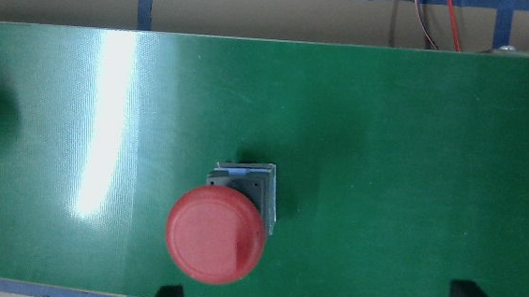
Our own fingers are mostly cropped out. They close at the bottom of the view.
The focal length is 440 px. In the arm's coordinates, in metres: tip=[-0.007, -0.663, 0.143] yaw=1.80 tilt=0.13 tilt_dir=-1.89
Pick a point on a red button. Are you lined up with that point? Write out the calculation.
Red button: pixel (214, 233)
Where the gripper would land: (319, 237)
Error right in the image ≈ -0.038 m
Error up in the image ≈ 0.021 m
Image right, in the arm's axes = (cos(yaw), sin(yaw)) = (cos(1.80), sin(1.80)) = (-0.227, 0.974)
Image up, in the arm's axes = (-sin(yaw), cos(yaw)) = (-0.974, -0.227)
Move = error right × image right + error up × image up = -0.038 × (-0.227, 0.974) + 0.021 × (-0.974, -0.227) = (-0.012, -0.042) m
Goal = tip + move = (-0.007, -0.663) + (-0.012, -0.042) = (-0.019, -0.705) m
Distance to move = √((-0.012)² + (-0.042)²) = 0.044 m
Lined up (within 0.02 m)? 0.044 ≥ 0.02, so no
